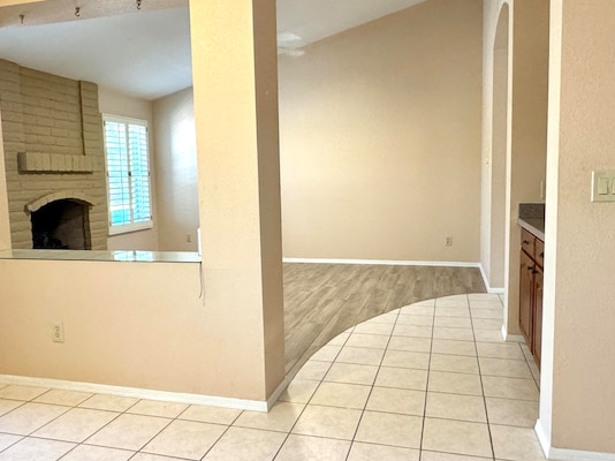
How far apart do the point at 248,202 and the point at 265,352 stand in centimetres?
78

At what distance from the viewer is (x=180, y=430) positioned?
7.37 ft

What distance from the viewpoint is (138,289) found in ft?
8.28

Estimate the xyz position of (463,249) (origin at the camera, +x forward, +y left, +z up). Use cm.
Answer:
(588, -203, -25)

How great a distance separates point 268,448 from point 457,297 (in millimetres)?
2858

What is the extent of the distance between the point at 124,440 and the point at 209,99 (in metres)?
1.67

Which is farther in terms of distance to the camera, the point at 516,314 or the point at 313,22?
the point at 313,22

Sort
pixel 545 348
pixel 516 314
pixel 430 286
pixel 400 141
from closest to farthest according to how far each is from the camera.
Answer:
pixel 545 348 < pixel 516 314 < pixel 430 286 < pixel 400 141

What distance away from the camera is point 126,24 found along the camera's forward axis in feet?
14.1

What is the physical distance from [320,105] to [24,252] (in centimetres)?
425

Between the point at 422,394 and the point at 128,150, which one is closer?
the point at 422,394

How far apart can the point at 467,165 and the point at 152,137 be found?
15.6 ft

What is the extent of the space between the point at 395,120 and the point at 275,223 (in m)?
3.90

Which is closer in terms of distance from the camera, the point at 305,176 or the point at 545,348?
the point at 545,348

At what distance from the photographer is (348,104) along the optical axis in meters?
6.07

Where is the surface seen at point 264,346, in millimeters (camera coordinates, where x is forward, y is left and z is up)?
(2375, 222, -596)

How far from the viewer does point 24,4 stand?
2509mm

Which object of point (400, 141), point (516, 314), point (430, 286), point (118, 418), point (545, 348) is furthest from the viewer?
point (400, 141)

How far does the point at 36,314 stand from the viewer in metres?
2.73

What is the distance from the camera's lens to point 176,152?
7148 millimetres

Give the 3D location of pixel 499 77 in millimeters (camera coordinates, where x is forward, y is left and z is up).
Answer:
(4245, -1817, 1447)

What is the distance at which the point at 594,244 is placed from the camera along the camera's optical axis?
177cm

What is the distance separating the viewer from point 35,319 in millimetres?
2742
